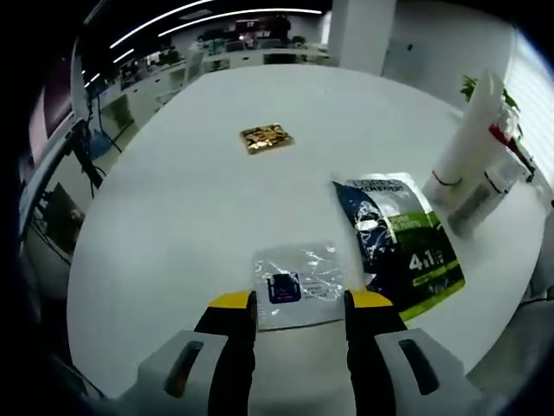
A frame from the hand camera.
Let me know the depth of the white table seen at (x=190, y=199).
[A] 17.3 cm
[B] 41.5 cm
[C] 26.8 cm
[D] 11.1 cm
A
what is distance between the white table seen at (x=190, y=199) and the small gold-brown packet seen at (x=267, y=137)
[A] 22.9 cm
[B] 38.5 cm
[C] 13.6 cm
C
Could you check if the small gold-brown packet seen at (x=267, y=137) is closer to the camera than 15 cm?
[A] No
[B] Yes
A
